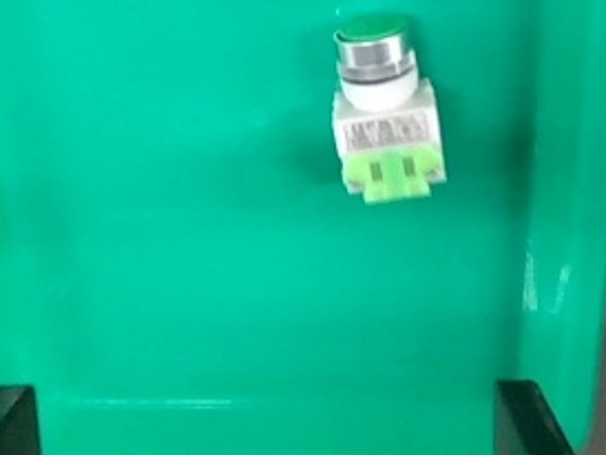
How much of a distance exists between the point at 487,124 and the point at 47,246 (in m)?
0.189

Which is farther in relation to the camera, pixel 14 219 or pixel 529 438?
pixel 14 219

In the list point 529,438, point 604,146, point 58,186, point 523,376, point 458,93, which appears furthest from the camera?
point 523,376

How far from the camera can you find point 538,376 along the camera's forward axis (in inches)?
14.45

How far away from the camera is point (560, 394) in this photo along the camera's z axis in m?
0.356

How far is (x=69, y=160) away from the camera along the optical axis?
13.57 inches

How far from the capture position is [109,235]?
1.188ft

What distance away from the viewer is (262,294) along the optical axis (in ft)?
1.225

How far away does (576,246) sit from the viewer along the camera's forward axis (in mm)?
319

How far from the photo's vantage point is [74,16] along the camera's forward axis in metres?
0.313

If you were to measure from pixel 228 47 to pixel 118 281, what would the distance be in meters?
0.118

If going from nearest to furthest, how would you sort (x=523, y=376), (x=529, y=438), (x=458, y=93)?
(x=529, y=438) → (x=458, y=93) → (x=523, y=376)

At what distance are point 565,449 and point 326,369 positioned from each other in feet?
0.872

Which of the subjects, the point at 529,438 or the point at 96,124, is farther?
the point at 96,124

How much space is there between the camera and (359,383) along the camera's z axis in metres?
0.395

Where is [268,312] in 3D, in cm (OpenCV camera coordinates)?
(-1.5, 3.6, 37.8)

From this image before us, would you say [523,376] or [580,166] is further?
[523,376]

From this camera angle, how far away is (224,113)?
331 millimetres

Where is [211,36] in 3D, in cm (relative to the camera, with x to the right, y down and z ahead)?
(-3.4, -7.2, 31.5)

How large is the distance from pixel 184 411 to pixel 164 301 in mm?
58

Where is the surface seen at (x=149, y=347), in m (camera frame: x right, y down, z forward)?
(-0.068, 0.052, 0.391)

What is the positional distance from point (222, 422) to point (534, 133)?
0.191m

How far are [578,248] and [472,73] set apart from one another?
0.076 metres
